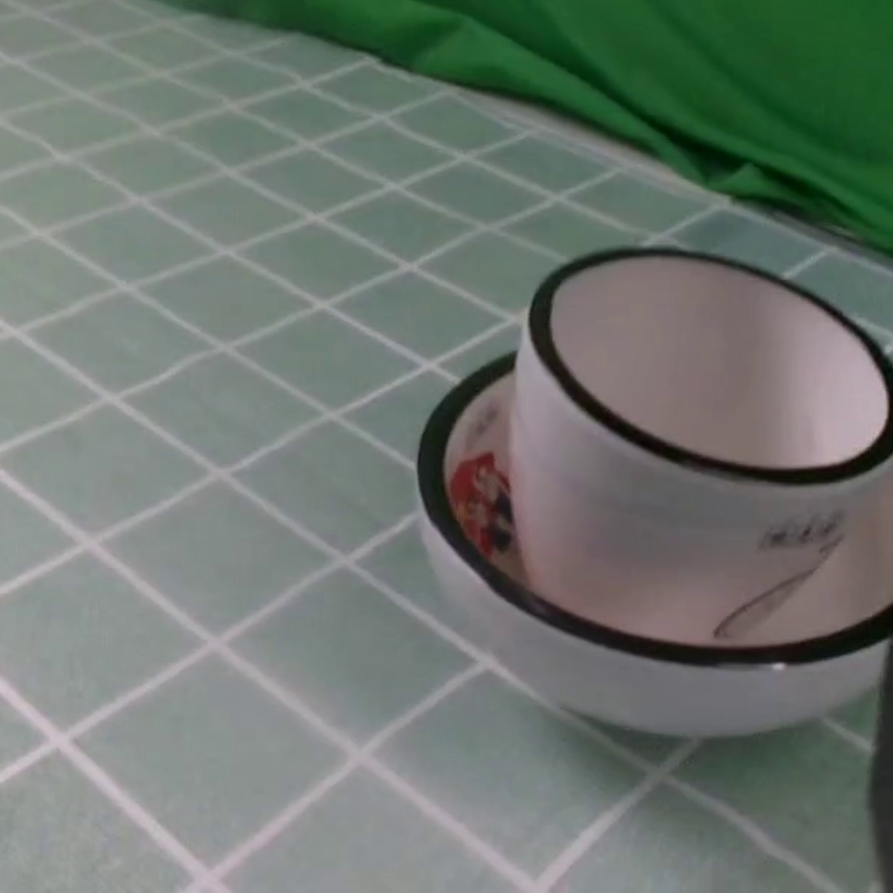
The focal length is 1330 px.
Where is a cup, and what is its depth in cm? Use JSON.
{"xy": [709, 404], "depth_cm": 28.5}
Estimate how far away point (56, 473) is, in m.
0.343
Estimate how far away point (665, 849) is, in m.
0.263
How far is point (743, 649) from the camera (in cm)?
23.6
